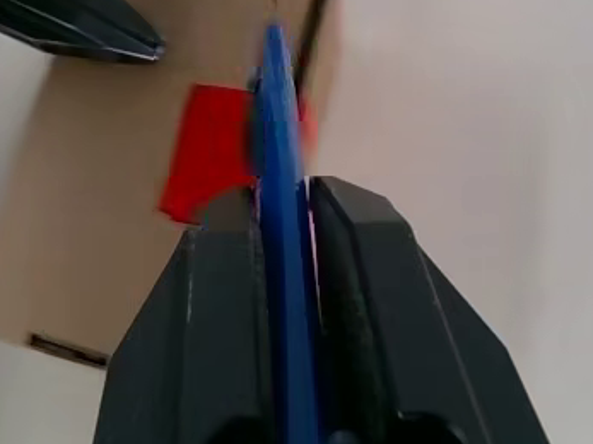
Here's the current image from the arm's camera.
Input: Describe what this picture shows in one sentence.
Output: A dark gripper holds a thin blue object between its fingers, above a tan surface with a red patch and a pale background.
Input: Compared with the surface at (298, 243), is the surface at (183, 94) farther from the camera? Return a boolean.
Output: true
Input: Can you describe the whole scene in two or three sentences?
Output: Two dark gripper fingers reach up from the bottom of the view, with a thin blue object between them. Behind them is a tan, cardboard-like surface with a bright red patch, and a dark pointed object shows at the top left. The rest of the background is a plain, pale surface, and much of the view is blurry.
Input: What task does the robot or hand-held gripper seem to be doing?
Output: The gripper seems to be holding a thin blue object, perhaps to move it to or from a brown surface that looks like cardboard.
